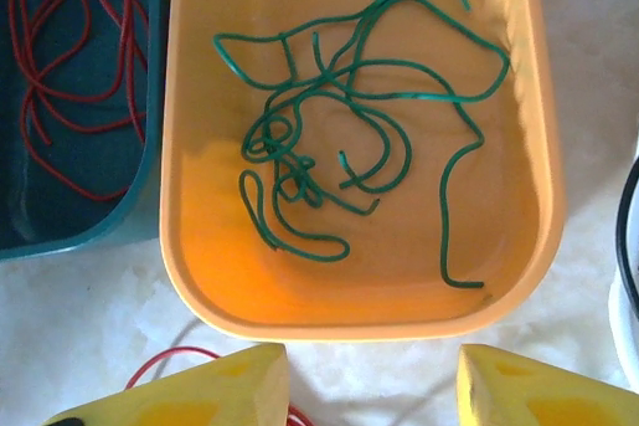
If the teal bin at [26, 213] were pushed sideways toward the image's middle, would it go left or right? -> Right.
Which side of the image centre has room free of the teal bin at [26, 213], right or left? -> Right.
